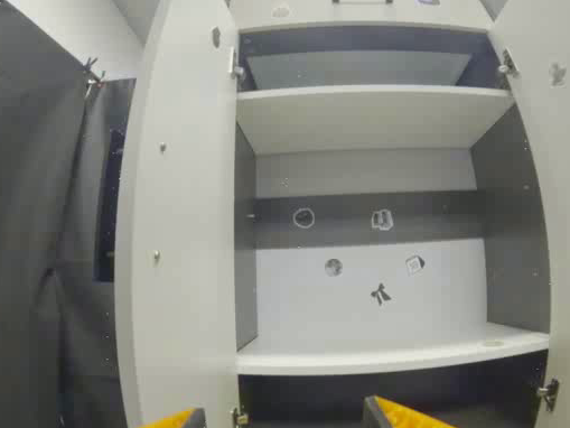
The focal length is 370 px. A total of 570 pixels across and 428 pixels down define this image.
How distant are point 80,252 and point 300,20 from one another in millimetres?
981

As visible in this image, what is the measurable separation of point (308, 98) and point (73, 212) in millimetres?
908

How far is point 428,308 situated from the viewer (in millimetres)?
686

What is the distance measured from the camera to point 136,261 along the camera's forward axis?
231 millimetres

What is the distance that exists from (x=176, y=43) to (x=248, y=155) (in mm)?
413

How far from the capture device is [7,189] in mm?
830

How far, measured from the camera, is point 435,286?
0.70 m

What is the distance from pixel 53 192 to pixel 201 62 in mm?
921

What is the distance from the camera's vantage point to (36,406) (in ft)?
2.40

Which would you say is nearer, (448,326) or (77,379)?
(448,326)

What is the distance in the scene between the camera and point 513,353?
381 millimetres

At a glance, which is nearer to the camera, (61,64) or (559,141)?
(559,141)

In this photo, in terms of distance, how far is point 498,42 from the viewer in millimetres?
517

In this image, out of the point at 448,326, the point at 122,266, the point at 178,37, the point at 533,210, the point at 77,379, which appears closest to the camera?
the point at 122,266

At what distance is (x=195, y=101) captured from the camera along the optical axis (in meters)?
0.38

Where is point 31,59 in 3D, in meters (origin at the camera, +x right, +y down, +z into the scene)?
(-0.894, -0.642, 0.931)

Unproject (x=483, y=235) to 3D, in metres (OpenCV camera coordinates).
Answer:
(0.419, 0.048, 0.672)

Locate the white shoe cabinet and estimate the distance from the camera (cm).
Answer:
[361,6], 59.8 cm
